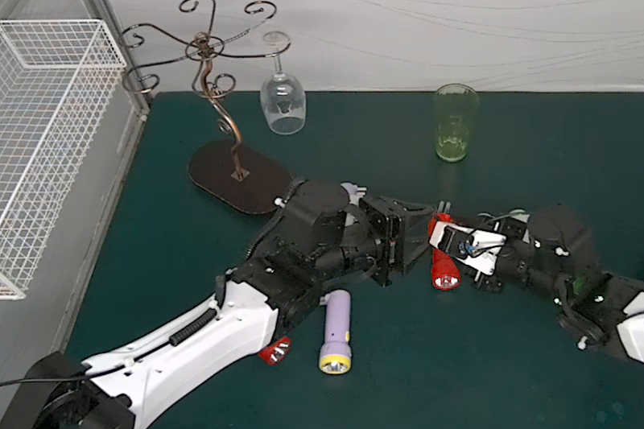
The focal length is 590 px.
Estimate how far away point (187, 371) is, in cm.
49.8
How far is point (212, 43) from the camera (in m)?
0.865
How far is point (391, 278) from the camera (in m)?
0.729
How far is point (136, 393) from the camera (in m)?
0.450
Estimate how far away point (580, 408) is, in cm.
84.4
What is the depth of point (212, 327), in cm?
53.4
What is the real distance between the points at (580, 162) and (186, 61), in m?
0.739
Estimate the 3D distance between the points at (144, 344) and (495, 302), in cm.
59.2
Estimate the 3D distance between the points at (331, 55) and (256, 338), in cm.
70.9
